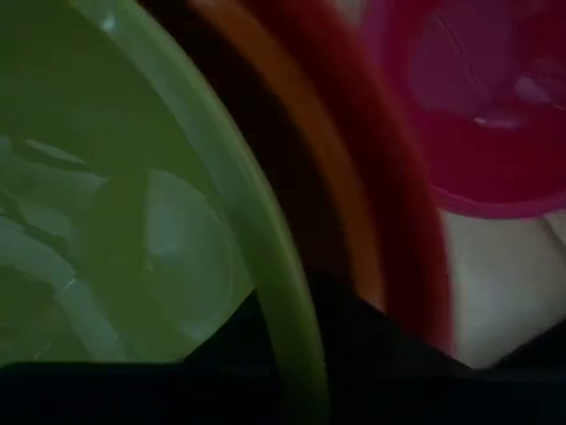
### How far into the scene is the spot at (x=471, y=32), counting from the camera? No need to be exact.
6 inches

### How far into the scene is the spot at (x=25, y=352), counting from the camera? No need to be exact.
5 inches

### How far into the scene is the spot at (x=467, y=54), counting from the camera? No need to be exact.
7 inches

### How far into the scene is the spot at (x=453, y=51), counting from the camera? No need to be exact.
7 inches

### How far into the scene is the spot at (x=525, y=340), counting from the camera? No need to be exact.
9 inches

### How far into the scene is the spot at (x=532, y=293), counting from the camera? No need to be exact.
9 inches

